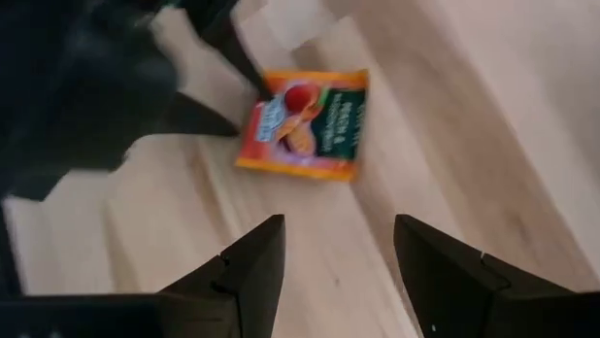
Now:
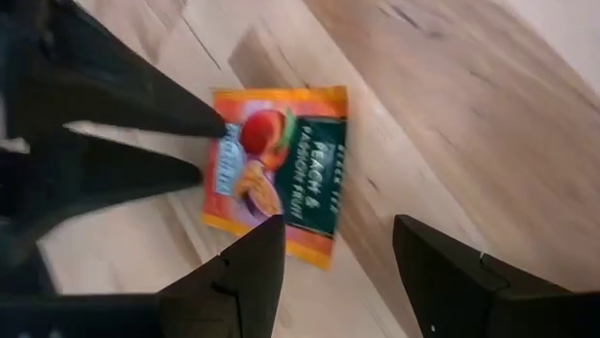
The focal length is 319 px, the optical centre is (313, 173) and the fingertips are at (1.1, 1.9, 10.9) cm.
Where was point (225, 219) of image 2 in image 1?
[262, 159]
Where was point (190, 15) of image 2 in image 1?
[265, 11]
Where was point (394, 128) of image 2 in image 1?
[402, 123]
